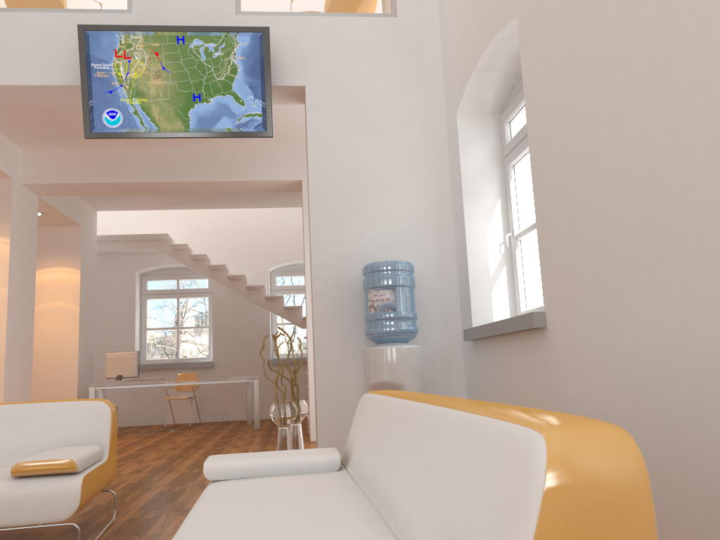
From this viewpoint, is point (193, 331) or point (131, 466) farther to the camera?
point (193, 331)

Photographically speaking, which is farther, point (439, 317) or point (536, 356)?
point (439, 317)

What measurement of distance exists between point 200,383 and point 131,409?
2532 millimetres

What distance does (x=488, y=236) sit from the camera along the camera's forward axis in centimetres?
457

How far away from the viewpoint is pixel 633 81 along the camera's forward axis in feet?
7.52

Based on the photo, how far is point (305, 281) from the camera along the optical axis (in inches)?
282

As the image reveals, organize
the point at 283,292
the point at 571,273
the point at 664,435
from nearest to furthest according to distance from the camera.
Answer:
1. the point at 664,435
2. the point at 571,273
3. the point at 283,292

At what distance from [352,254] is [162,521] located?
227cm

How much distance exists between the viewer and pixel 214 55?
4.68 metres

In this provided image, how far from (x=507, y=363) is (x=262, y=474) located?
186 centimetres

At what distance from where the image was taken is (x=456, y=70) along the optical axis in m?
4.66

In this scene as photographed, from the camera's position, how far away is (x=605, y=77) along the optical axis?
8.17ft

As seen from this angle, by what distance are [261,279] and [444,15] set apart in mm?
6894

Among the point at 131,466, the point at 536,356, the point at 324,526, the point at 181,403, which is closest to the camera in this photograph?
the point at 324,526

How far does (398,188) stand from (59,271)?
20.0 ft

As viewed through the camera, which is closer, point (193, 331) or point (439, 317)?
point (439, 317)

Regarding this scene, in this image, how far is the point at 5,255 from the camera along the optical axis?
667cm

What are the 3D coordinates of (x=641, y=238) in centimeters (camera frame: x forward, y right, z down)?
(227, 102, -12)

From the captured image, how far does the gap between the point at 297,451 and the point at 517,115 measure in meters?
3.00

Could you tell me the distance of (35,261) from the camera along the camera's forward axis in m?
7.35

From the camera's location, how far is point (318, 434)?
452cm

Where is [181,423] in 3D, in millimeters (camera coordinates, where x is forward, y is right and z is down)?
(10522, -3020, 2593)

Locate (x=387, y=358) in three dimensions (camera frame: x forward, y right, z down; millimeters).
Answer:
(4203, 187, 600)
